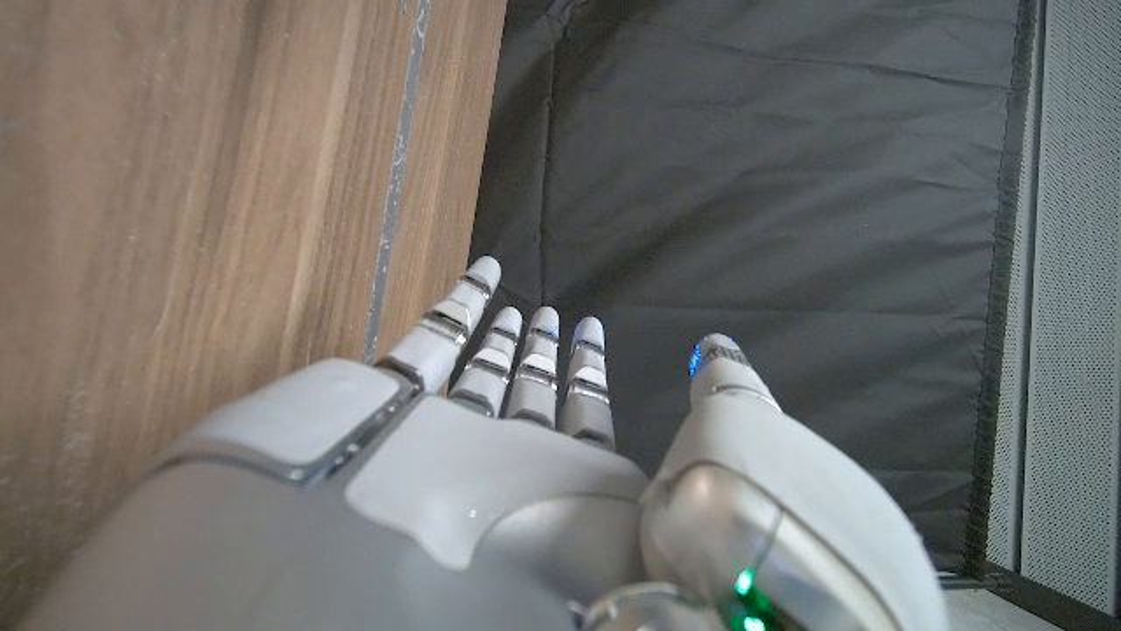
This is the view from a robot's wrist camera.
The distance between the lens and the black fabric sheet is 60.2 cm.
